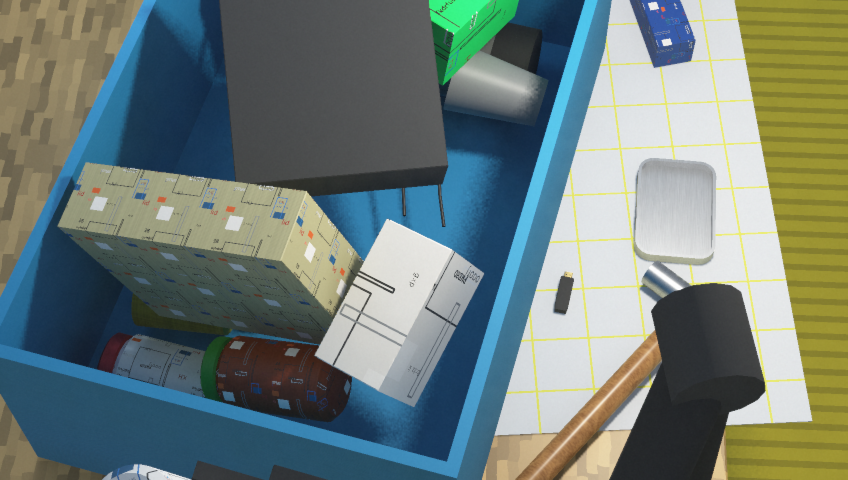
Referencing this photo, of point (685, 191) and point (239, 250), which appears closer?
point (239, 250)

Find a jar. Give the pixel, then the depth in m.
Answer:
(273, 378), 1.301 m

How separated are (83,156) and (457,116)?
0.43 m

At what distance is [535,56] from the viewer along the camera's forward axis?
157.6 cm

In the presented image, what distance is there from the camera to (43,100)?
5.337 ft

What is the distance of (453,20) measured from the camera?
55.66 inches

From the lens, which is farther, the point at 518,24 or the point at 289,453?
the point at 518,24

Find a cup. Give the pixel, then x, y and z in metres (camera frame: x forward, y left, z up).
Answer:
(496,90), at (1.486, -0.070, 0.144)

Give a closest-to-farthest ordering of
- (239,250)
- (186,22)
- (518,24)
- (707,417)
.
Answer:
(707,417)
(239,250)
(186,22)
(518,24)

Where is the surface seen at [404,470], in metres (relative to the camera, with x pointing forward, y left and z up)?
(1.187, 0.015, -0.178)

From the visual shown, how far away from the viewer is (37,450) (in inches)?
55.29

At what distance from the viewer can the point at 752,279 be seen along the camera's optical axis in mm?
1504

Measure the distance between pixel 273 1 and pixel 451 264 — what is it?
29.0 centimetres

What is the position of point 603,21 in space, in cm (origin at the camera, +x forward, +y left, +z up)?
(153.6, -17.9, 21.8)

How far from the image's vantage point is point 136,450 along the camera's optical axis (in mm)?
1326

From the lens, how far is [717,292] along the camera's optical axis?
85.9cm

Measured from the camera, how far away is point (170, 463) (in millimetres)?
1330

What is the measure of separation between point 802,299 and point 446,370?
1.24 meters

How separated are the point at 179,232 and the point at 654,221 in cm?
52.4
